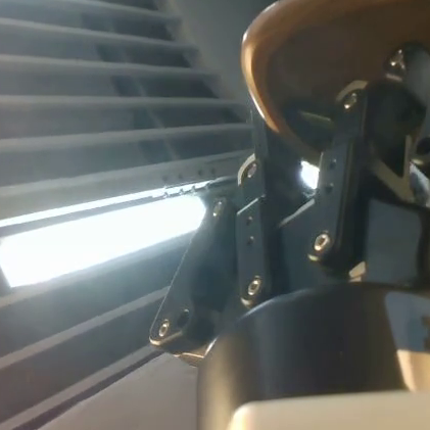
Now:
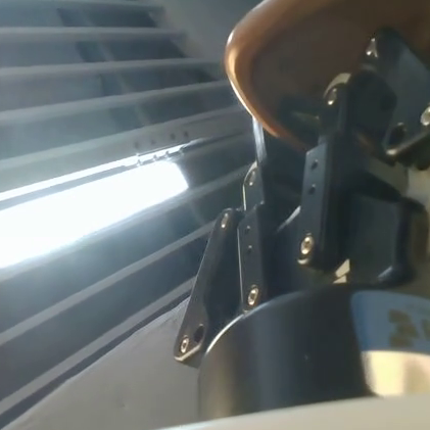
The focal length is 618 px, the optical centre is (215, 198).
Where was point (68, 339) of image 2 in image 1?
[84, 362]
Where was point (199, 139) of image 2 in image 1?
[225, 177]
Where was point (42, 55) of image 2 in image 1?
[80, 87]
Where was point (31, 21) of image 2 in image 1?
[72, 54]
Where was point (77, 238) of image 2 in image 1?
[101, 262]
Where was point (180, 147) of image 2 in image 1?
[206, 183]
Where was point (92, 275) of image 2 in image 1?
[112, 301]
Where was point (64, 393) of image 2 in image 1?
[78, 414]
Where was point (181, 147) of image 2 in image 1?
[207, 183]
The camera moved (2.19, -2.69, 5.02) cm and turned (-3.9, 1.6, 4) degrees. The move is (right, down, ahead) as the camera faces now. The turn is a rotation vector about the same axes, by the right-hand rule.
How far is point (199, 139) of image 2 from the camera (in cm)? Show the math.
Same point in image 1: (225, 177)
Lens distortion: small
Corrected for the turn = (225, 177) rotated by (3.9, -1.6, -4) degrees = (205, 135)
Parallax in x = 205 - 199 = 6 px, too small to triangulate
Estimated depth ~ 268.8 cm
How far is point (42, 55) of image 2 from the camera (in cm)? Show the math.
Same point in image 1: (80, 87)
Lens distortion: small
Corrected for the turn = (80, 87) rotated by (3.9, -1.6, -4) degrees = (51, 53)
Parallax in x = 51 - 42 = 9 px, too small to triangulate
Estimated depth ~ 265.0 cm
